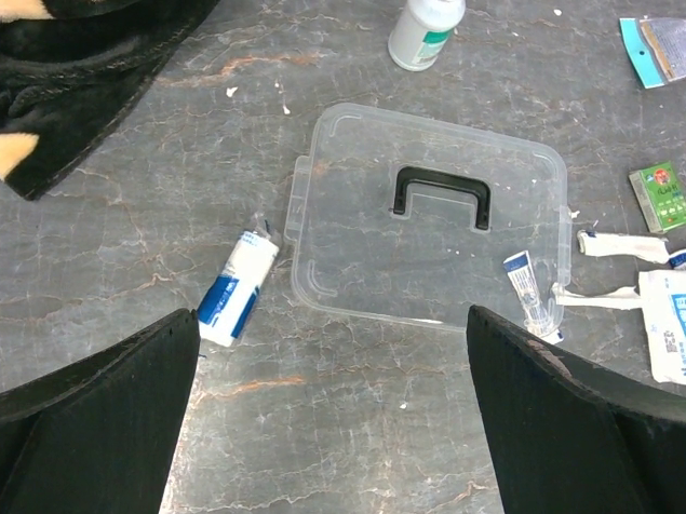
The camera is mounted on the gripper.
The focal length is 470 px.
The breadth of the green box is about 3.6 centimetres.
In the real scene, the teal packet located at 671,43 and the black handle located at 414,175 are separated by 30.8 centimetres, point to point.
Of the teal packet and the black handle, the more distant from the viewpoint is the teal packet.
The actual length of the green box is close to 5.7 centimetres.
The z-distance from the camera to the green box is 41.1 centimetres.
